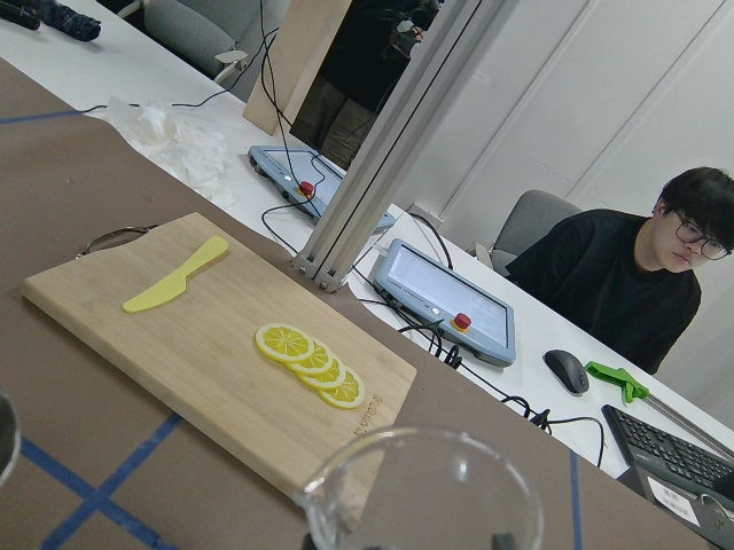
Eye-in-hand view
What's the range from the camera to the surface at (218, 405)? Tell me briefly. From the lens, the surface at (218, 405) is about 0.44 m away.
What's the range from the camera to the surface at (84, 242)? Tell me briefly. From the lens, the surface at (84, 242) is about 0.53 m away.
What's the range from the camera to the surface at (263, 309)? Tell me briefly. From the lens, the surface at (263, 309) is about 0.56 m away.
What's the range from the camera to the surface at (526, 54)? Tell me briefly. From the lens, the surface at (526, 54) is about 2.24 m away.
